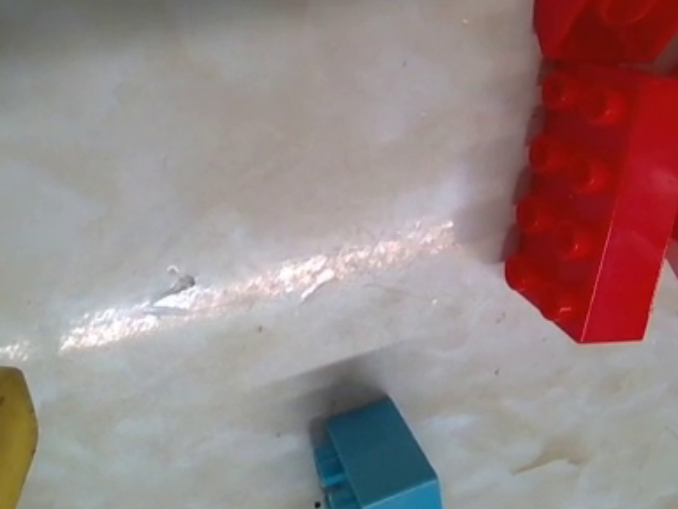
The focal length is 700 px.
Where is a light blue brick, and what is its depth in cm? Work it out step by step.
Pixel: (381, 502)
Endpoints: (324, 505), (438, 480)
Apparent size = sqrt((438 - 324)**2 + (505 - 480)**2) = 117 px
Actual size ~ 2.8 cm
Distance from the camera = focal length * actual size / apparent size = 700 * 2.8 / 117 = 16.8 cm
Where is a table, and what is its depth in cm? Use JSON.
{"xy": [162, 132], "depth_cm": 14.9}
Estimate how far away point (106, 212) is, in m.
0.15
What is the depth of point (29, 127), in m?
0.14
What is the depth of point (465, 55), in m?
0.17
